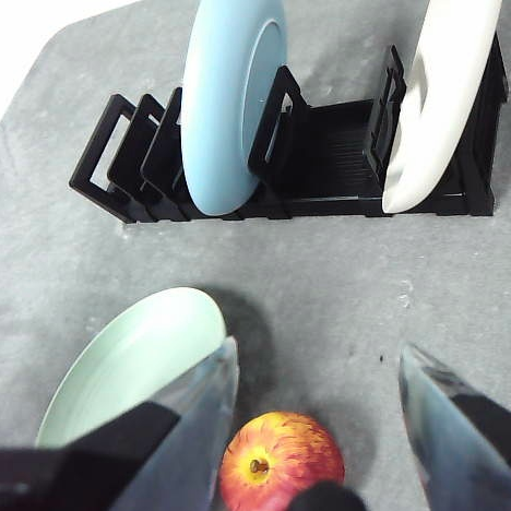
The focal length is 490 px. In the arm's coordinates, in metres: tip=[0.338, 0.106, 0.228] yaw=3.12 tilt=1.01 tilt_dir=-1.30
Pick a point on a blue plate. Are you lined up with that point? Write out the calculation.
Blue plate: pixel (236, 57)
Where the gripper would land if lowered vertically: (460, 482)
Error right in the picture ≈ -0.078 m
Error up in the picture ≈ 0.230 m
Picture right, in the arm's axes = (cos(yaw), sin(yaw)) = (cos(3.12), sin(3.12)) = (-1.000, 0.022)
Picture up, in the arm's axes = (-sin(yaw), cos(yaw)) = (-0.022, -1.000)
Move = error right * picture right + error up * picture up = -0.078 * (-1.000, 0.022) + 0.230 * (-0.022, -1.000) = (0.073, -0.232) m
Target = tip + move = (0.338, 0.106) + (0.073, -0.232) = (0.411, -0.126) m
Distance to move = sqrt(0.073^2 + (-0.232)^2) = 0.243 m
Lined up (within 0.02 m)? 0.243 >= 0.02, so no
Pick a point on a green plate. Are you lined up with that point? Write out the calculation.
Green plate: pixel (165, 333)
Where the gripper would land if lowered vertically: (460, 482)
Error right in the picture ≈ -0.246 m
Error up in the picture ≈ 0.138 m
Picture right, in the arm's axes = (cos(yaw), sin(yaw)) = (cos(3.12), sin(3.12)) = (-1.000, 0.022)
Picture up, in the arm's axes = (-sin(yaw), cos(yaw)) = (-0.022, -1.000)
Move = error right * picture right + error up * picture up = -0.246 * (-1.000, 0.022) + 0.138 * (-0.022, -1.000) = (0.243, -0.143) m
Target = tip + move = (0.338, 0.106) + (0.243, -0.143) = (0.581, -0.037) m
Distance to move = sqrt(0.243^2 + (-0.143)^2) = 0.282 m
Lined up (within 0.02 m)? 0.282 >= 0.02, so no
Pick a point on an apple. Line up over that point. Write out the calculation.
Apple: pixel (282, 453)
Where the gripper would land if lowered vertically: (460, 482)
Error right in the picture ≈ -0.090 m
Error up in the picture ≈ 0.011 m
Picture right, in the arm's axes = (cos(yaw), sin(yaw)) = (cos(3.12), sin(3.12)) = (-1.000, 0.022)
Picture up, in the arm's axes = (-sin(yaw), cos(yaw)) = (-0.022, -1.000)
Move = error right * picture right + error up * picture up = -0.090 * (-1.000, 0.022) + 0.011 * (-0.022, -1.000) = (0.090, -0.013) m
Target = tip + move = (0.338, 0.106) + (0.090, -0.013) = (0.428, 0.093) m
Distance to move = sqrt(0.090^2 + (-0.013)^2) = 0.091 m
Lined up before the move (within 0.02 m)? 0.091 >= 0.02, so no
